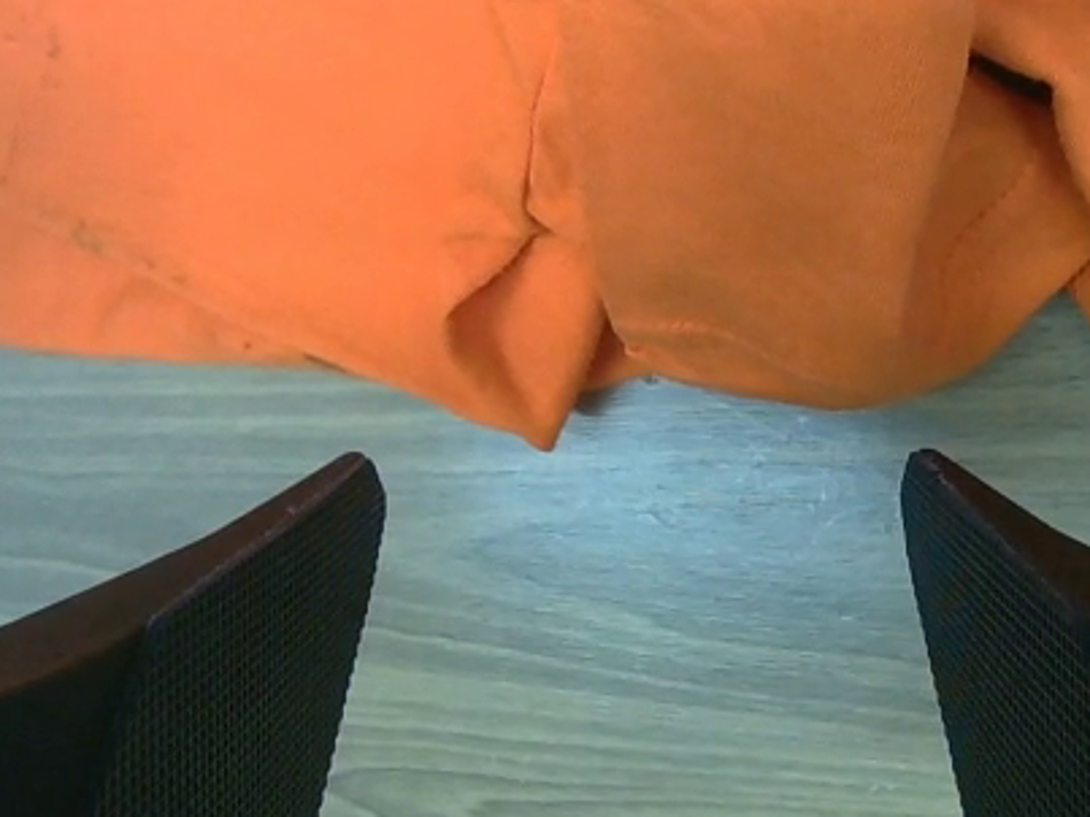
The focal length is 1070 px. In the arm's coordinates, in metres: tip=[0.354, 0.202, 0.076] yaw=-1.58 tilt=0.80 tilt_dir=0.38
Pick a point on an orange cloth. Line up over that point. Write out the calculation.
Orange cloth: pixel (488, 47)
Where the gripper would land: (759, 397)
Offset right in the image ≈ -0.055 m
Offset up in the image ≈ 0.068 m
Image right, in the arm's axes = (cos(yaw), sin(yaw)) = (cos(-1.58), sin(-1.58)) = (-0.009, -1.000)
Image up, in the arm's axes = (-sin(yaw), cos(yaw)) = (1.000, -0.009)
Move = offset right * image right + offset up * image up = -0.055 * (-0.009, -1.000) + 0.068 * (1.000, -0.009) = (0.068, 0.054) m
New position = tip + move = (0.354, 0.202) + (0.068, 0.054) = (0.422, 0.256) m
Length of the move = sqrt(0.068^2 + 0.054^2) = 0.087 m
Already lined up (within 0.02 m)? 0.087 >= 0.02, so no
